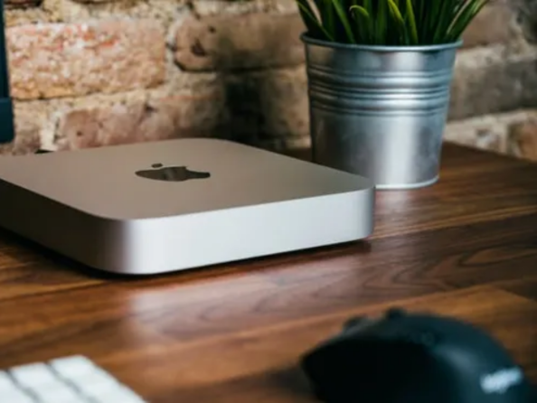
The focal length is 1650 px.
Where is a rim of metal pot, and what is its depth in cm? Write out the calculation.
Location: (377, 48)
Edge pixels: (301, 39), (458, 46)
Apparent span = √((458 − 301)² + (46 − 39)²) = 157 px
Actual span ≈ 11.2 cm
Distance from the camera = focal length × actual span ÷ apparent span = 1650 × 11.2 ÷ 157 = 117.7 cm
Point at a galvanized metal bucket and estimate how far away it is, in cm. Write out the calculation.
Location: (380, 108)
Edge pixels: (302, 38), (439, 163)
Apparent span = √((439 − 302)² + (163 − 38)²) = 185 px
Actual span ≈ 13.0 cm
Distance from the camera = focal length × actual span ÷ apparent span = 1650 × 13.0 ÷ 185 = 115.9 cm
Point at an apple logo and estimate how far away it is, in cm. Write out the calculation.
Location: (171, 173)
Edge pixels: (135, 173), (211, 174)
Apparent span = √((211 − 135)² + (174 − 173)²) = 76 px
Actual span ≈ 4.9 cm
Distance from the camera = focal length × actual span ÷ apparent span = 1650 × 4.9 ÷ 76 = 106.4 cm
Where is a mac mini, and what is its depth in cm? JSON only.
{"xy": [171, 203], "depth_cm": 97.2}
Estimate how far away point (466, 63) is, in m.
1.42
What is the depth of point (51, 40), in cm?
120.5
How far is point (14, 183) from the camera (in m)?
1.02
